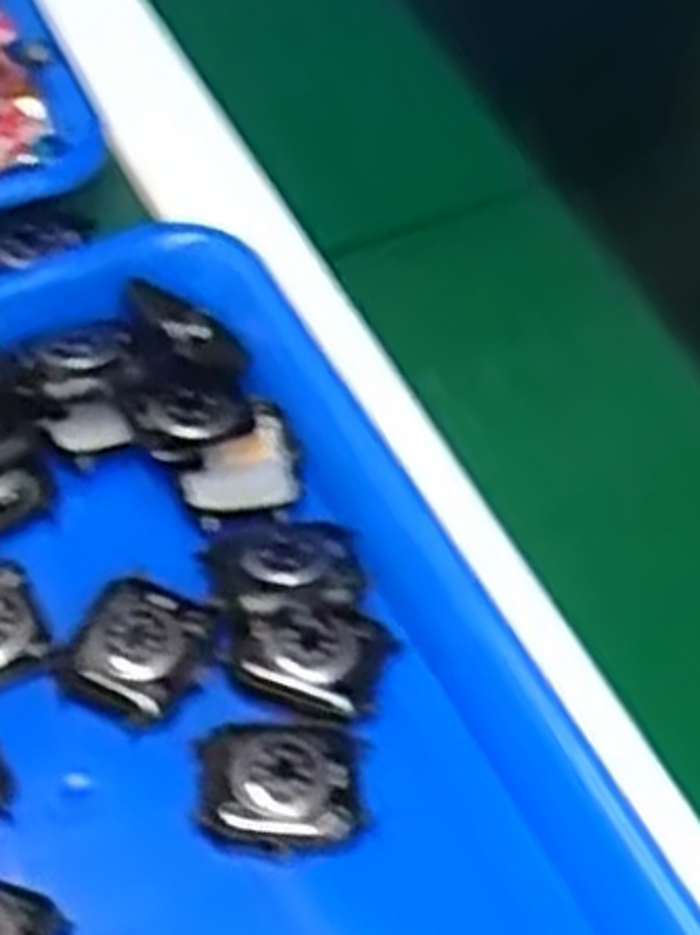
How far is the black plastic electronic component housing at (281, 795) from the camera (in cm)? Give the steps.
Opposite edges: (197, 789), (362, 790)
Physical size ≈ 4.5 cm
Apparent size = sqrt((362 - 197)^2 + (790 - 789)^2) = 165 px
Focal length ≈ 1610 px
Distance = focal length * physical size / apparent size = 1610 * 4.5 / 165 = 43.9 cm
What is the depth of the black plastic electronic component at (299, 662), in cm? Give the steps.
Opposite edges: (224, 651), (395, 651)
Physical size ≈ 4.9 cm
Apparent size = 395 - 224 = 171 px
Distance = focal length * physical size / apparent size = 1610 * 4.9 / 171 = 46.1 cm
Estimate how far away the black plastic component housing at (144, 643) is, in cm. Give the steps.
Opposite edges: (167, 588), (106, 714)
Physical size ≈ 4.0 cm
Apparent size = sqrt((167 - 106)^2 + (714 - 588)^2) = 140 px
Distance = focal length * physical size / apparent size = 1610 * 4.0 / 140 = 46.0 cm
